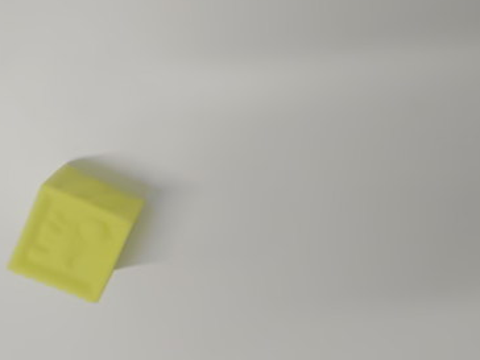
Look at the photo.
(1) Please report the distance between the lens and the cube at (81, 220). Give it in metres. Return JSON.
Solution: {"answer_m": 0.373}
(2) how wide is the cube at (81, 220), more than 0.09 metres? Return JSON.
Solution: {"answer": false}
